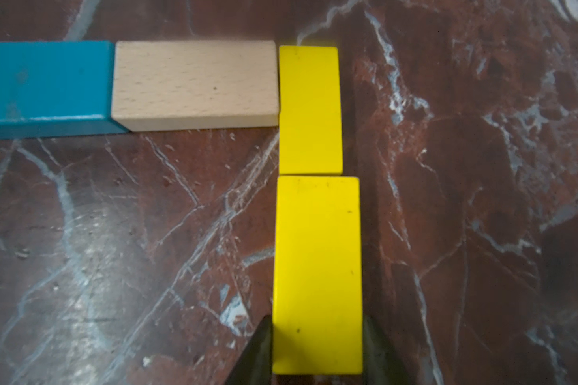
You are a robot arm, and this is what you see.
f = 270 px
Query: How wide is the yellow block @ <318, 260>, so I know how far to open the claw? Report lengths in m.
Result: Looks like 0.030 meters.
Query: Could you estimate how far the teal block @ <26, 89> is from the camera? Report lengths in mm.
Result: 92 millimeters.
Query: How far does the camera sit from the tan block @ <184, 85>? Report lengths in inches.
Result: 3.9 inches from the camera.
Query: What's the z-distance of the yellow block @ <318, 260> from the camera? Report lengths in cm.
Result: It's roughly 9.2 centimeters from the lens.
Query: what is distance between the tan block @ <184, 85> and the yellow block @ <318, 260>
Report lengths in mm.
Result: Approximately 77 millimeters.
